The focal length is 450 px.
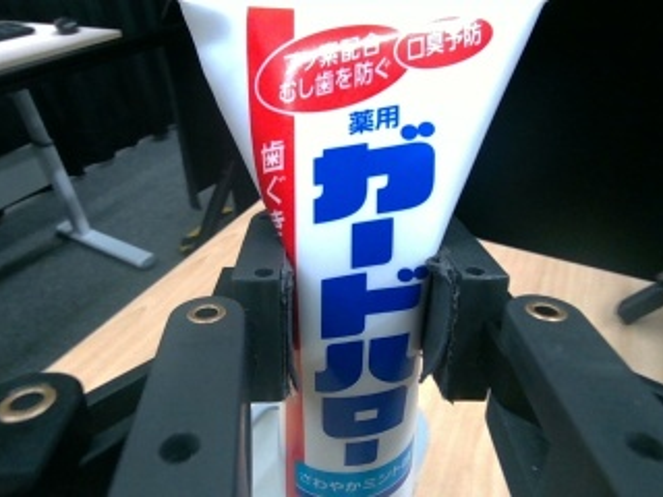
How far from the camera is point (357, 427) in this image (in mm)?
104

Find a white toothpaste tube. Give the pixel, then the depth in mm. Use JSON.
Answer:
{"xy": [351, 208], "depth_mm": 84}

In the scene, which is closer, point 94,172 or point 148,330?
point 148,330

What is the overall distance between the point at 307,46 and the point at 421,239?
0.040m

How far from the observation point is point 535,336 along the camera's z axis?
0.229 ft

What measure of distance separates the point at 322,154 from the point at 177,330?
0.125 ft

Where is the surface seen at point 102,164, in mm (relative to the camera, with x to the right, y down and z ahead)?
(-1165, -427, 2248)

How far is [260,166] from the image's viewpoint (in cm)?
8.2

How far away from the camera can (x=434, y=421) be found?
0.333 metres

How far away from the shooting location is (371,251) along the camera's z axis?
0.286 feet

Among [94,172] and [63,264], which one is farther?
[94,172]

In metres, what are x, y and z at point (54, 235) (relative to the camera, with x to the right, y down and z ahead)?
(-1.065, -0.052, 1.693)

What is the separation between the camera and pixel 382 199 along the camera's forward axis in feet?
0.273

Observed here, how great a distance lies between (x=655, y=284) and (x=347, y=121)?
1.351ft

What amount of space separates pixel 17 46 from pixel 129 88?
133.8 cm

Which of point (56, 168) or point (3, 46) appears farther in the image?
point (56, 168)

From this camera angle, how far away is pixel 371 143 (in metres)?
0.079

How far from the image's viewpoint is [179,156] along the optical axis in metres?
2.306
